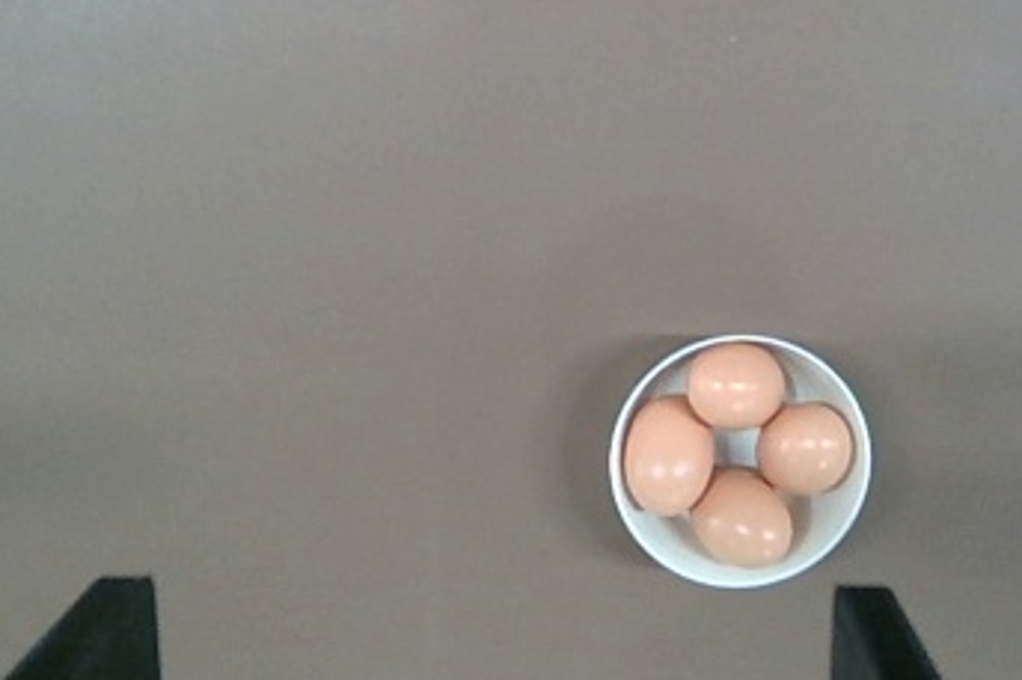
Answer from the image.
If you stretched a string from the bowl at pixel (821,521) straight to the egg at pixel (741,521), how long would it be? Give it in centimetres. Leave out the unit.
4.6
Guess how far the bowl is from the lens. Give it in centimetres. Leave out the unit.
53.0
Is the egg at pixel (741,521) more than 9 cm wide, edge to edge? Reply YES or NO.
NO.
